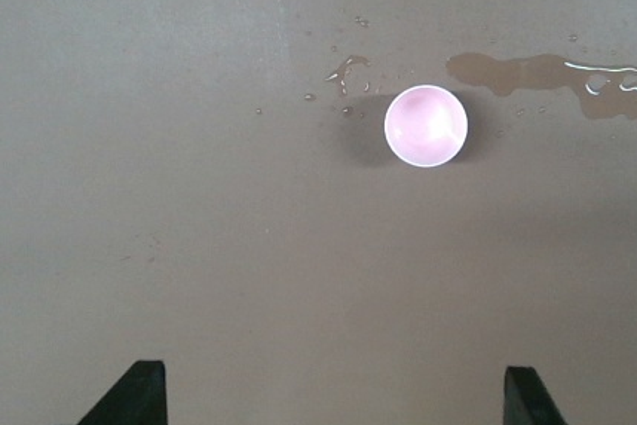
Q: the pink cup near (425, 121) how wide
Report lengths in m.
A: 0.079 m
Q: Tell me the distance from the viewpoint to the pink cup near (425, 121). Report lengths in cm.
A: 57.5 cm
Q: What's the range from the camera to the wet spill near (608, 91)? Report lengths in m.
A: 0.609 m
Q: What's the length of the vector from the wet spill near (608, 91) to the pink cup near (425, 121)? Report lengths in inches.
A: 8.0 in
